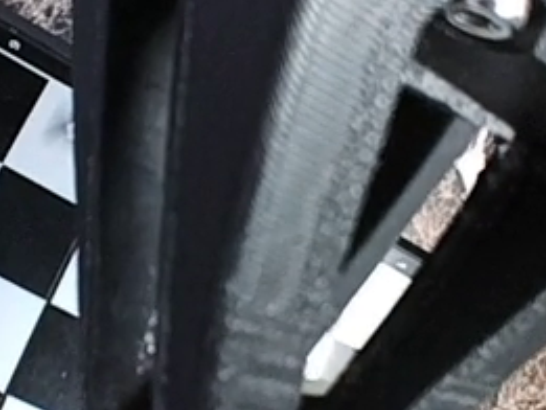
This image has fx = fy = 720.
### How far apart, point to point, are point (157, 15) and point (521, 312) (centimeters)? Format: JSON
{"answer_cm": 5.1}

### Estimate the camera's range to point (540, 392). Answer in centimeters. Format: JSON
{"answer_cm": 31.3}

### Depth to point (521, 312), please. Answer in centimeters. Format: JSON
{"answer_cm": 7.0}

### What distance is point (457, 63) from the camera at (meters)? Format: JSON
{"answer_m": 0.062}

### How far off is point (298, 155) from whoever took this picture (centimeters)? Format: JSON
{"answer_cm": 4.9}

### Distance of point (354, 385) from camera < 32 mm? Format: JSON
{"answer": false}

